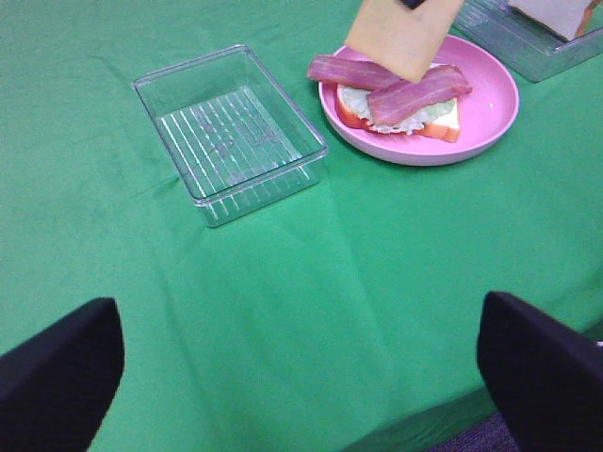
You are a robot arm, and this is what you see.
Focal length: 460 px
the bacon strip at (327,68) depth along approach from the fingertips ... 17 in.
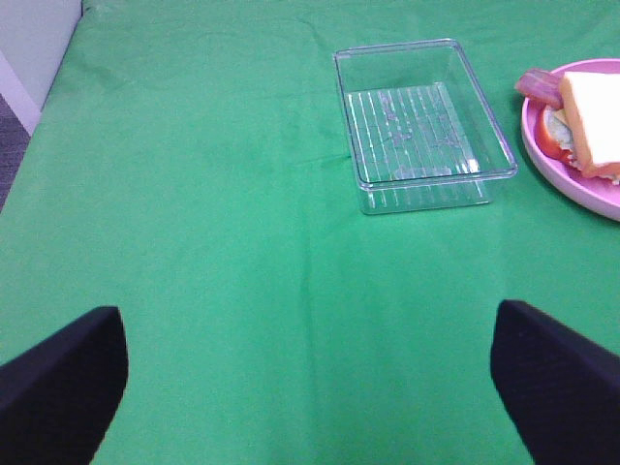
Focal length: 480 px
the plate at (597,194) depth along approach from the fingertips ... 12 in.
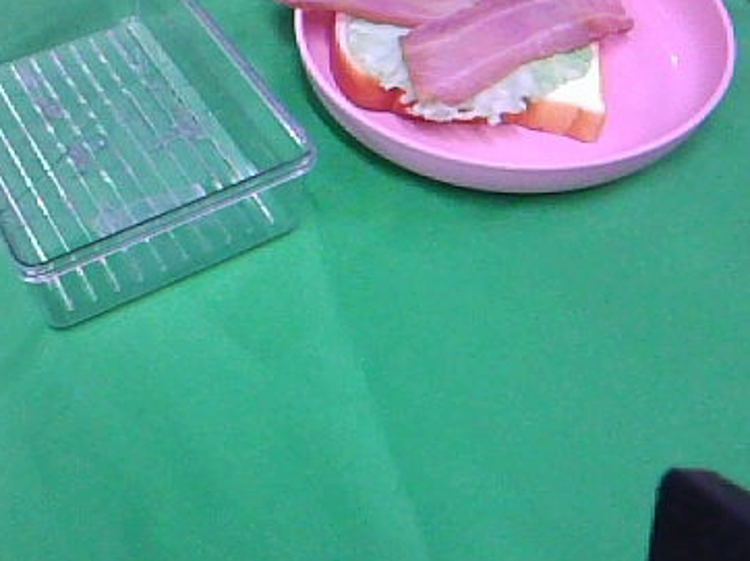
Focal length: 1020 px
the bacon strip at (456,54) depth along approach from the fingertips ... 15 in.
